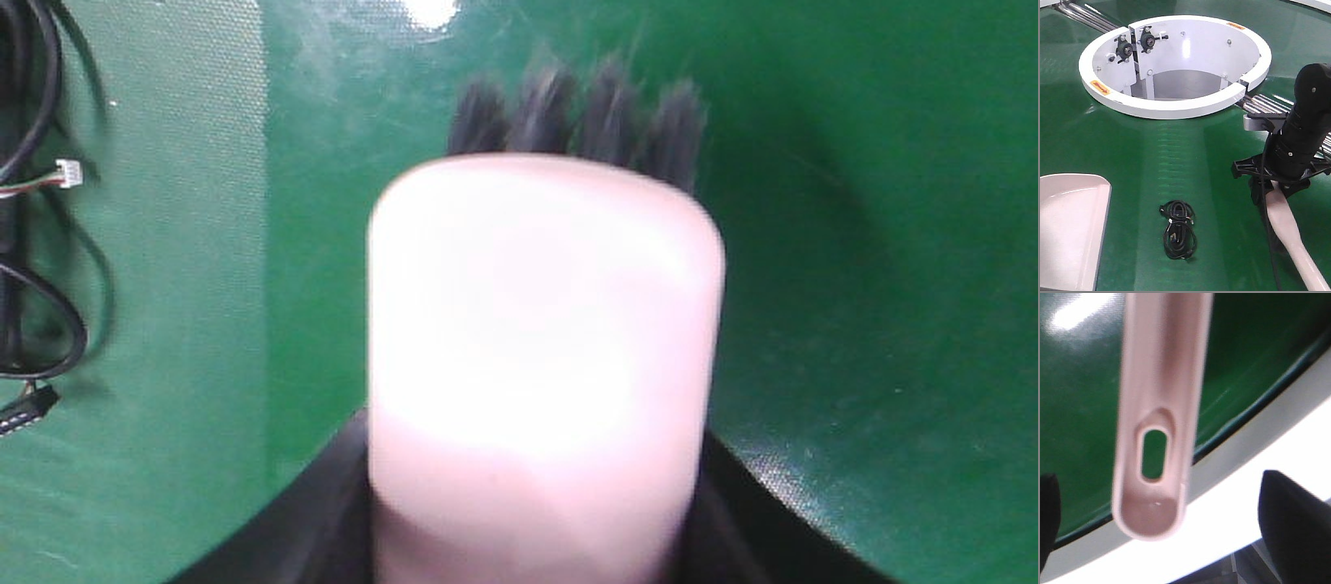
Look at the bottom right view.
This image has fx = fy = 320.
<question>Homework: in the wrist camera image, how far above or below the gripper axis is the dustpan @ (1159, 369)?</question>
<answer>Up: 42mm.</answer>
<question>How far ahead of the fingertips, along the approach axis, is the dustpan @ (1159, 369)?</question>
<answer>Around 24mm.</answer>
